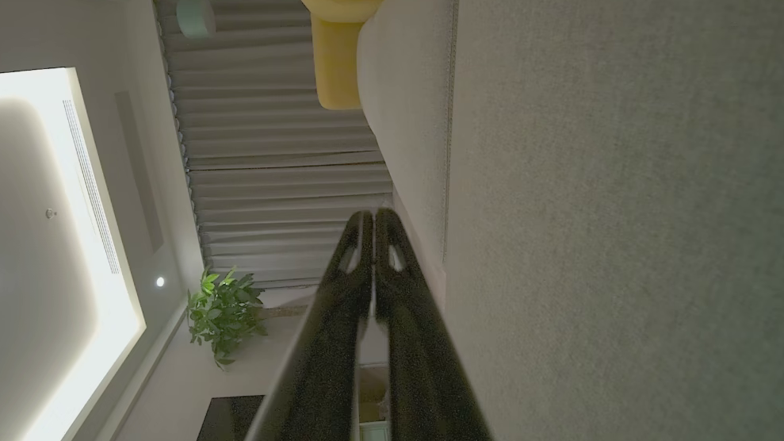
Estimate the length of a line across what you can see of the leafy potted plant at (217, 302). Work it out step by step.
Physical size ≈ 65.4 cm
Edge pixels: (201, 283), (246, 338)
Size in pixels = √((246 − 201)² + (338 − 283)²) = 71 px
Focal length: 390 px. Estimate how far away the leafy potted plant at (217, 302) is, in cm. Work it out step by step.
Distance from the camera = focal length × physical size ÷ size in pixels = 390 × 65.4 ÷ 71 = 359.2 cm
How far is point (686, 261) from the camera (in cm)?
12.4
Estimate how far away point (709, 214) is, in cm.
11.5
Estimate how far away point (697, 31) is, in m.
0.114
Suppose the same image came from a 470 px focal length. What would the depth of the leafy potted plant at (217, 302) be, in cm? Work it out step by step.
Distance from the camera = focal length × physical size ÷ size in pixels = 470 × 65.4 ÷ 71 = 432.9 cm
